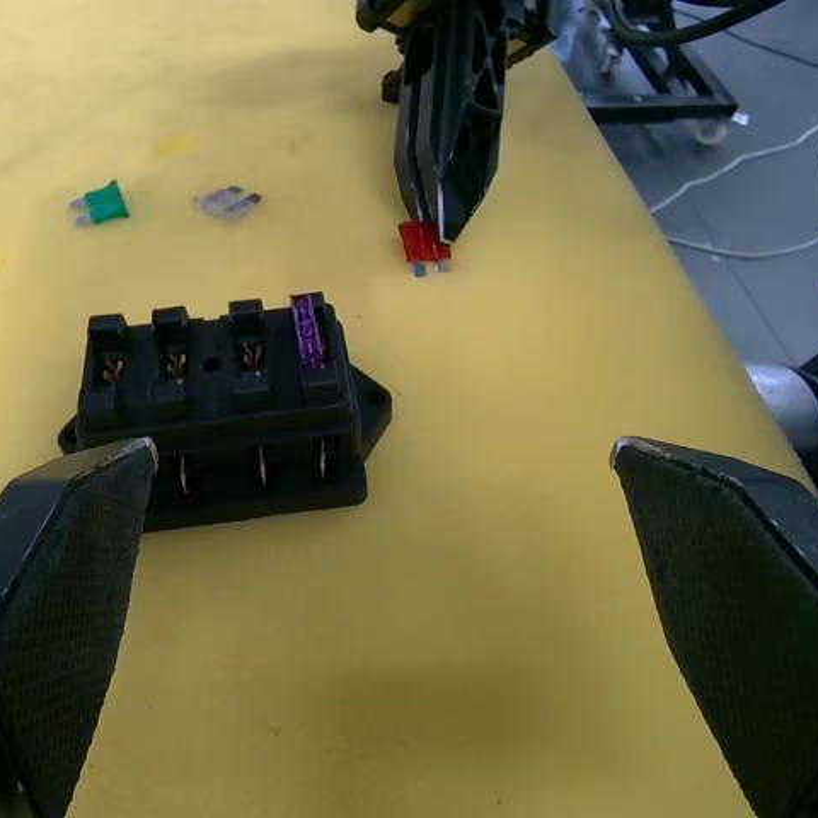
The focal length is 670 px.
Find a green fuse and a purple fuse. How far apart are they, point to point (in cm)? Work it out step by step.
Green fuse: pixel (104, 203), depth ≈ 22.6 cm
Purple fuse: pixel (309, 339), depth ≈ 14.6 cm
Difference across the image ≈ 8.9 cm
Depth difference = 22.6 - 14.6 = 8.0 cm
Total distance = sqrt(difference across the image^2 + depth difference^2) = sqrt(8.9^2 + 8.0^2) = 12.0 cm
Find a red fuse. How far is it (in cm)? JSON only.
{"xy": [421, 242], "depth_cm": 20.8}
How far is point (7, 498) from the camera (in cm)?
7.1
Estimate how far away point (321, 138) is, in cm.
25.4
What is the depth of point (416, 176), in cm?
21.4
